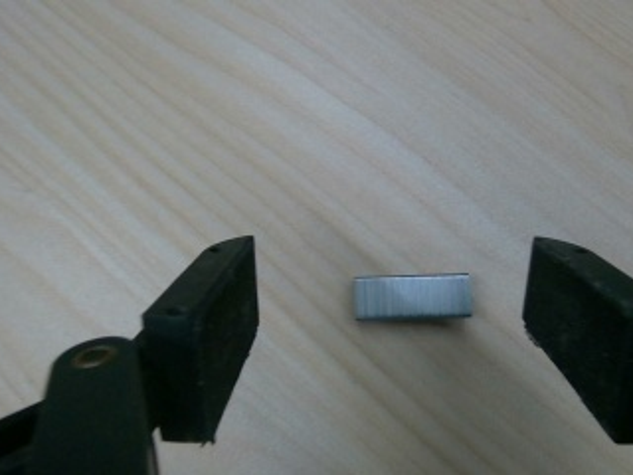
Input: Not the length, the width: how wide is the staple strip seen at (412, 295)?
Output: Approximately 13 millimeters.
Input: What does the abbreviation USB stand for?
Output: Universal Serial Bus
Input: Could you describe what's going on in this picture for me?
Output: A small, shiny silver block with fine ridges, which looks like a strip of staples, lies on a pale wood-grain surface. Two black gripper fingers reach in from the left and right edges, with the silver piece between them. Nothing else is on the visible part of the surface.
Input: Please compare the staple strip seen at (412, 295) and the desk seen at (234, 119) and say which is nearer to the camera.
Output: The staple strip.
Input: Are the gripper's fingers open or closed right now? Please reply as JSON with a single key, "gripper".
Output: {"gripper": "open"}
